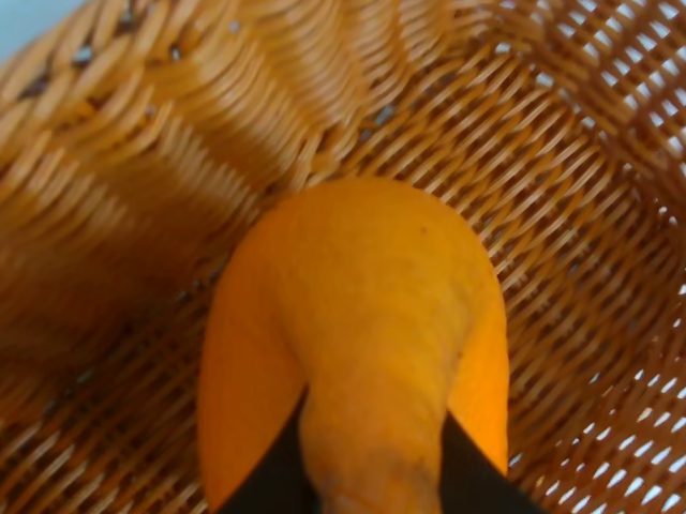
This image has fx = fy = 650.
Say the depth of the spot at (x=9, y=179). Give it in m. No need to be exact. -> about 0.11 meters
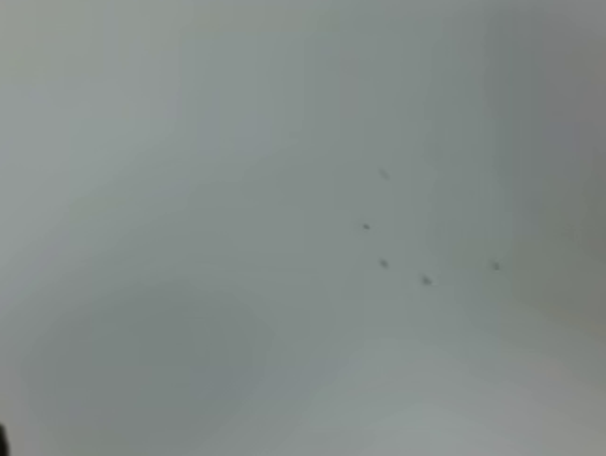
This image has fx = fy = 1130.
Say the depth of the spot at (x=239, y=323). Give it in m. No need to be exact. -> about 0.54 meters
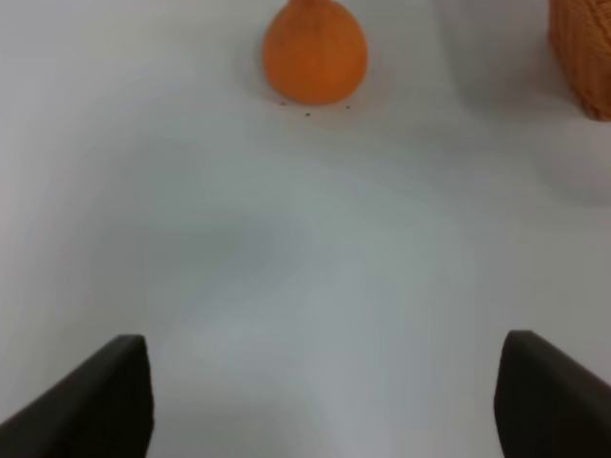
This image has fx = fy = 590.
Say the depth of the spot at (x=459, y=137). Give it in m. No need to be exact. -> about 0.46 meters
